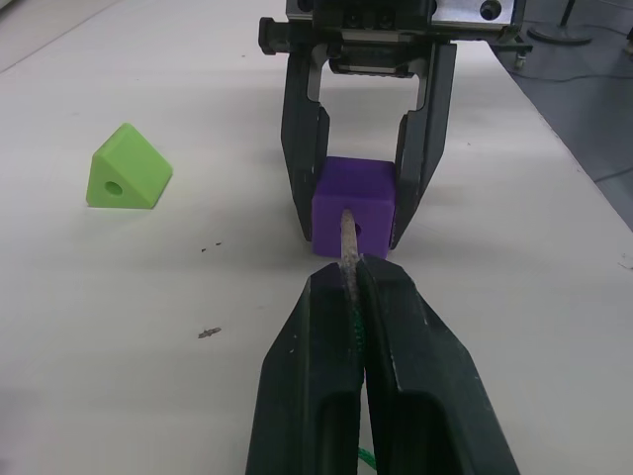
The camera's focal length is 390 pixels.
What's the camera depth reading for the lime green block at (130, 168)?
Answer: 17.1 centimeters
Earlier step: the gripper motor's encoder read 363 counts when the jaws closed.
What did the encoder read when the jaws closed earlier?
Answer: 363 counts
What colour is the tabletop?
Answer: White
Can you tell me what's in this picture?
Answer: Two black robotic grippers work over a white table, one holding a purple block and the other holding the tip of a string against it, with a green block lying off to the left.
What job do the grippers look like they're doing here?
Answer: Threading a string through a block
Find the distance between the spot at pixel (225, 174) and the camera.
Answer: 19.5 centimeters
